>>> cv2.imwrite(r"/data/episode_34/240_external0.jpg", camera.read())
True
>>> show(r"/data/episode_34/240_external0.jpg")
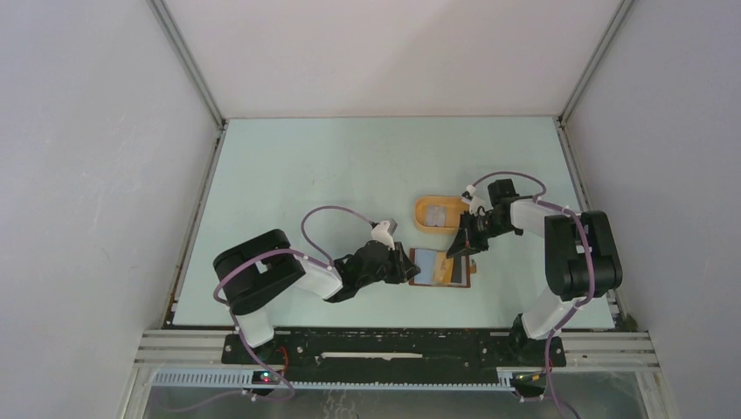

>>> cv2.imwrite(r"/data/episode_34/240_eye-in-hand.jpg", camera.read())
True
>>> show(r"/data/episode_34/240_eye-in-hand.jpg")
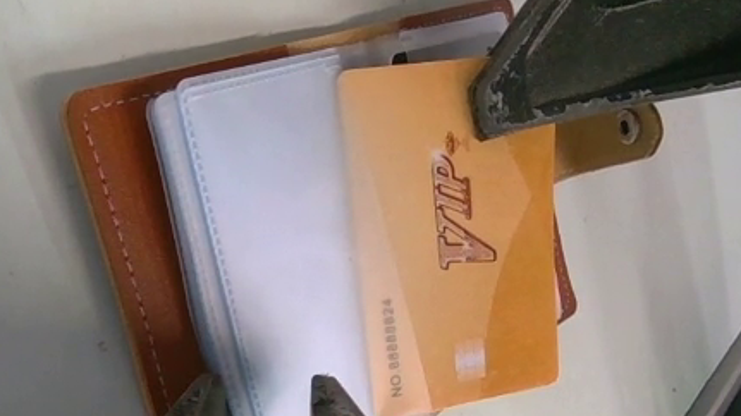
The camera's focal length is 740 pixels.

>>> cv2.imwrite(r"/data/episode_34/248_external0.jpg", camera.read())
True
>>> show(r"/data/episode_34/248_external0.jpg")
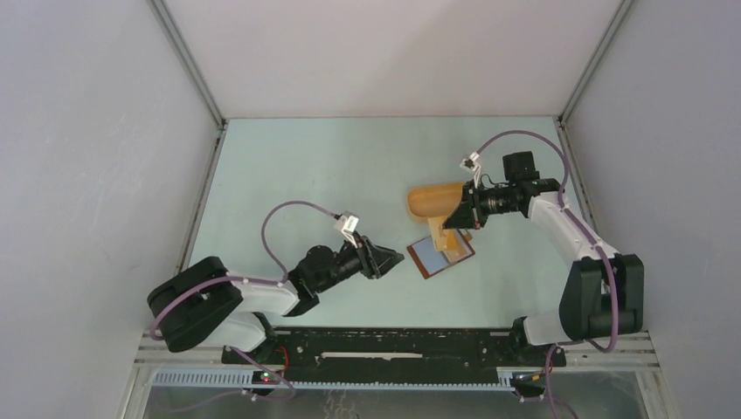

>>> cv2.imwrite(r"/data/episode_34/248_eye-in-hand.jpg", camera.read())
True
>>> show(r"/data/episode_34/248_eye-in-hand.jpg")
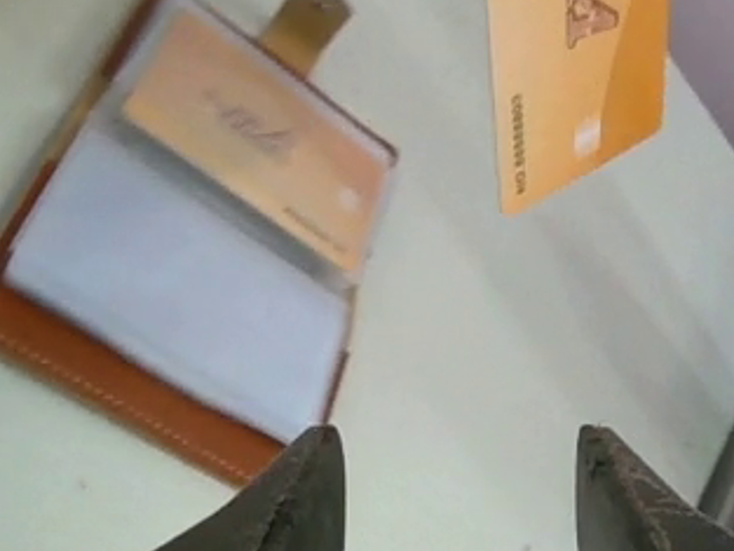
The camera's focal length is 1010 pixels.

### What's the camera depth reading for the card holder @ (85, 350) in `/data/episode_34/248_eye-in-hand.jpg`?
I'd estimate 251 mm.

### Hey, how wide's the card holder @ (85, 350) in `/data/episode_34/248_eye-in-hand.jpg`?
Probably around 100 mm.

